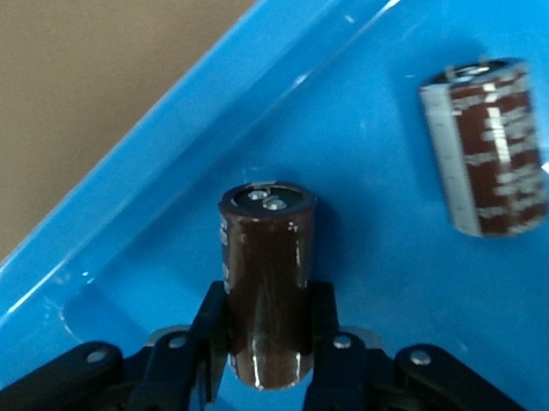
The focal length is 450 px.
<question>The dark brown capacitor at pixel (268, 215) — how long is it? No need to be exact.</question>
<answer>65 mm</answer>
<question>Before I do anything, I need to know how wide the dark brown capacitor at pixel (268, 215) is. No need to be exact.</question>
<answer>25 mm</answer>
